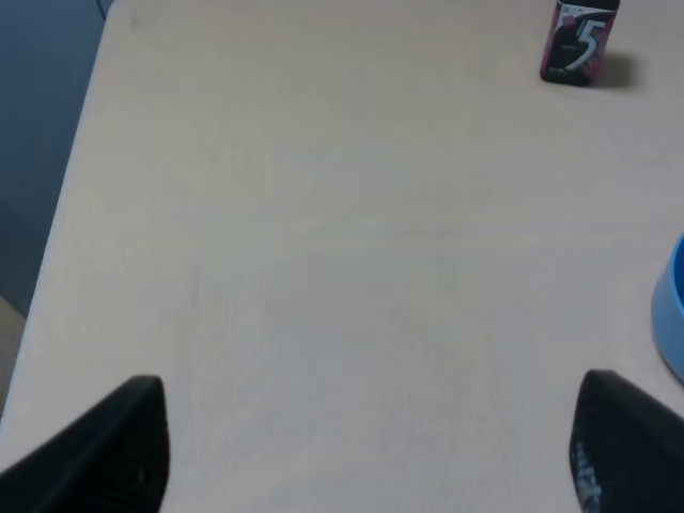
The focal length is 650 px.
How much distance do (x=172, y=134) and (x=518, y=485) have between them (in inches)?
14.11

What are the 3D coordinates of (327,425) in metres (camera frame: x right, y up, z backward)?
(-0.007, -0.093, -0.350)

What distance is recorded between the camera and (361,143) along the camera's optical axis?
49.1cm

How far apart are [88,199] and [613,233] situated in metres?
0.362

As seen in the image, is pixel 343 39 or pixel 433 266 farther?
pixel 343 39

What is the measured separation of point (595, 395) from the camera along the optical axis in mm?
102

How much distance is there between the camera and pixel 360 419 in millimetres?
351

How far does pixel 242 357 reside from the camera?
38.2cm

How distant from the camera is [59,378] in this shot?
38.2 centimetres

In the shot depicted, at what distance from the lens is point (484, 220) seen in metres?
0.432

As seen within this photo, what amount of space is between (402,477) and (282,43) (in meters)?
0.399

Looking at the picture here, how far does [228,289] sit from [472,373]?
0.160 meters

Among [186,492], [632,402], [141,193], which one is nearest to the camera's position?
[632,402]

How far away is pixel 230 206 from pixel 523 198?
0.202 metres

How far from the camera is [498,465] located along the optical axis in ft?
1.081

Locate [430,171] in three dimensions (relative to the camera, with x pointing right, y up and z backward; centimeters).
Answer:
(6.4, 5.8, -46.6)

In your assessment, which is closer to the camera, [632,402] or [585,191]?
[632,402]

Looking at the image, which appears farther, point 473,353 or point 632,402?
point 473,353

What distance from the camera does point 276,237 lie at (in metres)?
0.438

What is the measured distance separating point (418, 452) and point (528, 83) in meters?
0.315

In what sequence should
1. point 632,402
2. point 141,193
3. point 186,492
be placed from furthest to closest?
point 141,193, point 186,492, point 632,402

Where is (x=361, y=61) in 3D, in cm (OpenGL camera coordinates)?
(1.8, 16.2, -55.5)

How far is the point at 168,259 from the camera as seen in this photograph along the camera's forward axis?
17.07 inches
